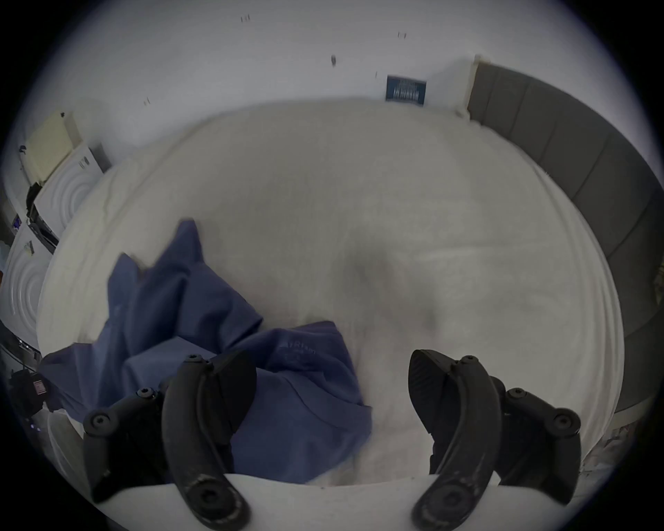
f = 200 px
As far as I can tell, the spot at pixel column 487, row 295 is 0.16 meters from the camera.
Checking the spot at pixel column 175, row 271 against the spot at pixel column 458, row 184, the one with less depth is the spot at pixel column 175, row 271.
Comparing how far the spot at pixel column 297, row 285 and the spot at pixel column 361, row 187 are from the camera, the farther is the spot at pixel column 361, row 187.
The spot at pixel column 298, row 104 has a depth from the camera of 0.54 meters.
From the viewpoint of this photo, the spot at pixel column 278, row 271 is 0.18 meters away.
Measured point to point, the spot at pixel column 487, row 295 and the spot at pixel column 298, row 104 are 0.76 meters apart.
